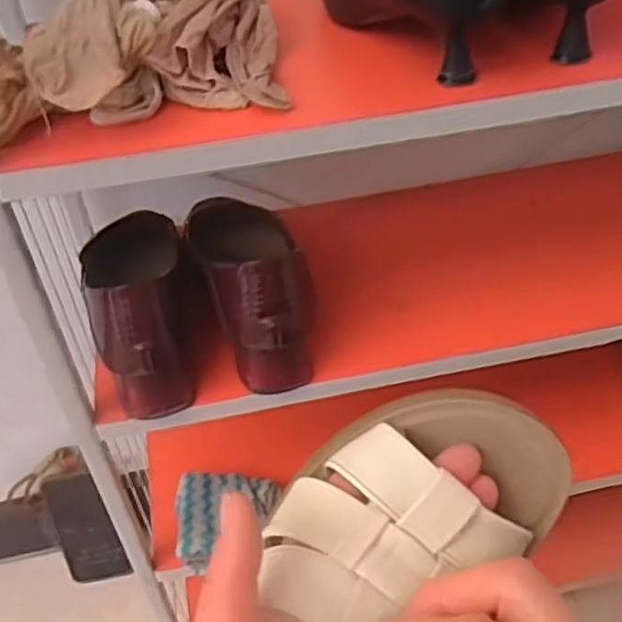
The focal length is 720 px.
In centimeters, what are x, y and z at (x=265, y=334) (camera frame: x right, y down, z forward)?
(-3.0, 1.6, 46.8)

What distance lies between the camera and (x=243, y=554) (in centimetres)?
23.7

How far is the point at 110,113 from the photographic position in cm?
39.7

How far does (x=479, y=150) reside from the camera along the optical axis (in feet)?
2.379

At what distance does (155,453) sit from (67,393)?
24.9 cm

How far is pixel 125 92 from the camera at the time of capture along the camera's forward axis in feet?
1.316

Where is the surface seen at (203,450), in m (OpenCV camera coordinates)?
(-0.106, 0.137, 0.699)

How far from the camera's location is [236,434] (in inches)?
28.00

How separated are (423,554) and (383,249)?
39.3 cm

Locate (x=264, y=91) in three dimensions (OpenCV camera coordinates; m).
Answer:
(-0.025, -0.119, 0.397)

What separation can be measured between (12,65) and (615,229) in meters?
0.483

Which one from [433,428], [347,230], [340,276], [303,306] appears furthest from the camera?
[347,230]

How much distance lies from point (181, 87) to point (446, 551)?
0.279m

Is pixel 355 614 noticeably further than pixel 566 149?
No

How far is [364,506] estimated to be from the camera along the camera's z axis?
0.278 meters

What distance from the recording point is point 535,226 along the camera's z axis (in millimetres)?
641

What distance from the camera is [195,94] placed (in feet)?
1.323

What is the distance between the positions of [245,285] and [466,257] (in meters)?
0.226

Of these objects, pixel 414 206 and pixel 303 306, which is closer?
pixel 303 306

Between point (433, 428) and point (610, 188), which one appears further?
point (610, 188)

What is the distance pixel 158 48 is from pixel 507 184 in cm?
42.0

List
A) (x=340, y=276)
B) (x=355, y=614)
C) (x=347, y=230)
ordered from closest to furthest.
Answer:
(x=355, y=614) < (x=340, y=276) < (x=347, y=230)

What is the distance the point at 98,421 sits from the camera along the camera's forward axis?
1.626 ft
